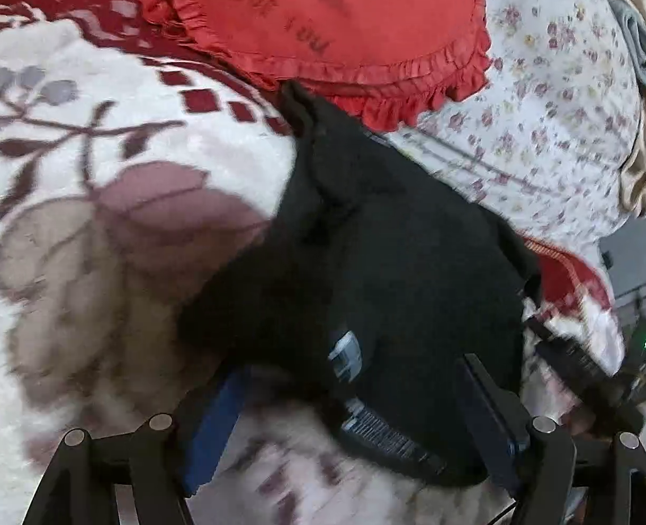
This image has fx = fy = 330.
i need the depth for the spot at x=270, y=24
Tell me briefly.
Approximately 22.8 cm.
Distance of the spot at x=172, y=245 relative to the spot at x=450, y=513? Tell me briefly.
About 26.6 cm.
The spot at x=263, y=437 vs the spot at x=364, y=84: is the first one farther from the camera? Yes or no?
no
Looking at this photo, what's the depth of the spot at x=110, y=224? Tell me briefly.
It's 12.9 cm away.
